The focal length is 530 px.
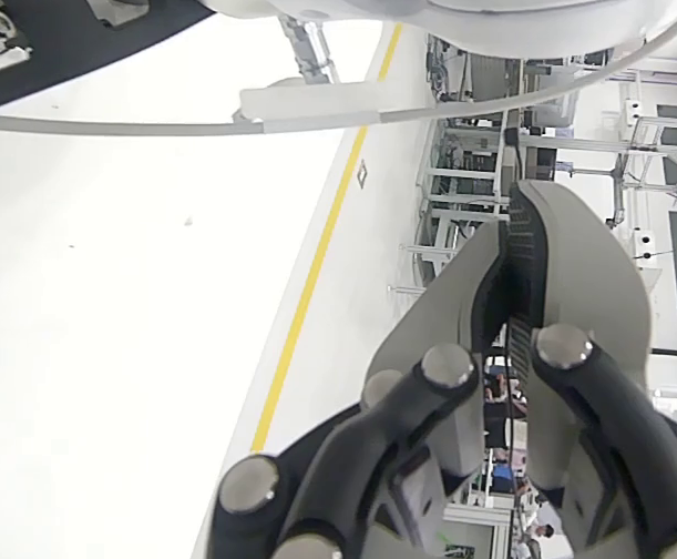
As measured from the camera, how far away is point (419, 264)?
14.378 ft

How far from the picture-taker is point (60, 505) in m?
0.370

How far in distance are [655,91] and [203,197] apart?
6962mm

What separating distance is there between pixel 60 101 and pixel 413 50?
141.38 inches

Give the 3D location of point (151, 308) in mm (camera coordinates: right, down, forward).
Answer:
(-128, 20, 424)

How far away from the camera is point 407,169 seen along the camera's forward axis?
12.437ft

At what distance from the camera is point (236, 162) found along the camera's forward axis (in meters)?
0.502

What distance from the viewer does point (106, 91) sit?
35.4 cm

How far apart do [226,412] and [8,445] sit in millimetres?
224

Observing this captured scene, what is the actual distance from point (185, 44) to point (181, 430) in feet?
0.982

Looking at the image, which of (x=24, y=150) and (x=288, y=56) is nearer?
(x=24, y=150)

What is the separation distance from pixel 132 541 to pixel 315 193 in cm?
39.0

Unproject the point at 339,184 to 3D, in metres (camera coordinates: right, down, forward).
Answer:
(0.025, -0.453, 2.625)

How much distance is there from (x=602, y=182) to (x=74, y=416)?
17.521 ft

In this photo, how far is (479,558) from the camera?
2.756m

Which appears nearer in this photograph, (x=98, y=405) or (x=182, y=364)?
(x=98, y=405)

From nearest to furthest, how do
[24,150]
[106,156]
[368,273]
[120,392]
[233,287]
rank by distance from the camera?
[24,150], [106,156], [120,392], [233,287], [368,273]

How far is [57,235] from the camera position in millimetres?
341

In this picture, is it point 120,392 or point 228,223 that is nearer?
point 120,392

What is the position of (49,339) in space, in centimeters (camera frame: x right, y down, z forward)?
(-15.8, 3.3, 34.7)

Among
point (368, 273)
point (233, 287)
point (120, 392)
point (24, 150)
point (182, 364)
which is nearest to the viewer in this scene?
point (24, 150)

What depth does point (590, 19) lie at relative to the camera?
107 millimetres

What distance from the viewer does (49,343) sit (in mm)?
347
